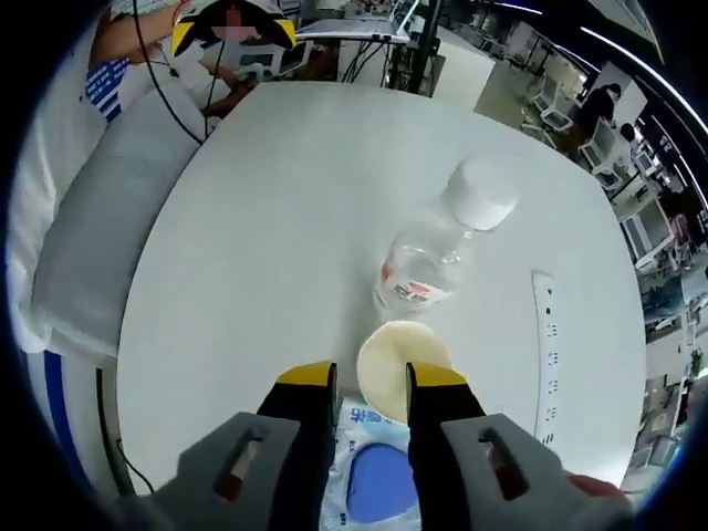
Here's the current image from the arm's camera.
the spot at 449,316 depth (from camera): 24.2 cm
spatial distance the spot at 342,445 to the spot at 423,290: 16.6 cm
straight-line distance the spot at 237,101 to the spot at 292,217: 70.9 cm
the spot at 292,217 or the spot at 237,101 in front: The spot at 292,217
